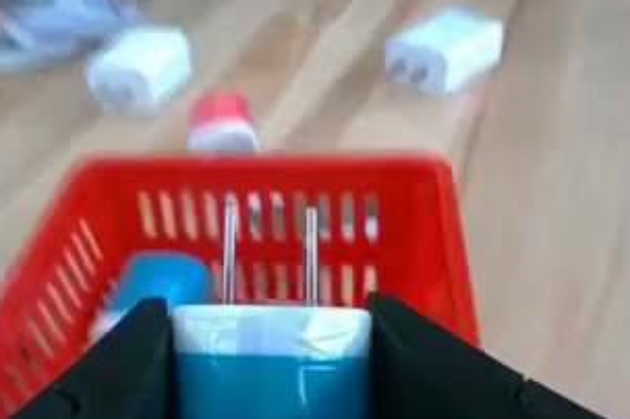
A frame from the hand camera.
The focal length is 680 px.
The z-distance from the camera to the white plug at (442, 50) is 12.5in.
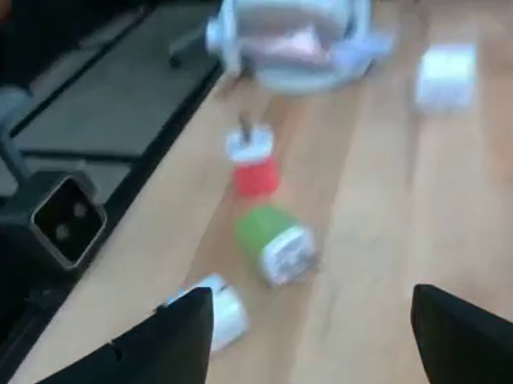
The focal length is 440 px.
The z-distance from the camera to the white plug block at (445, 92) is 12.5in.
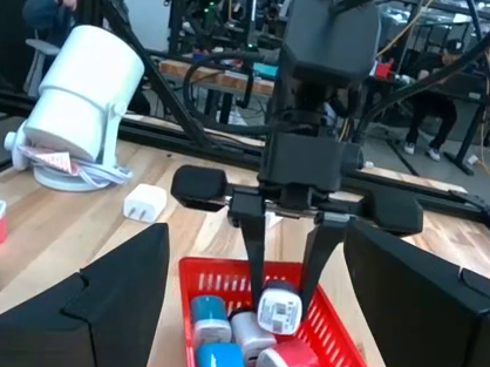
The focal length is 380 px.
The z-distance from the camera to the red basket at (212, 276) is 12.5in.
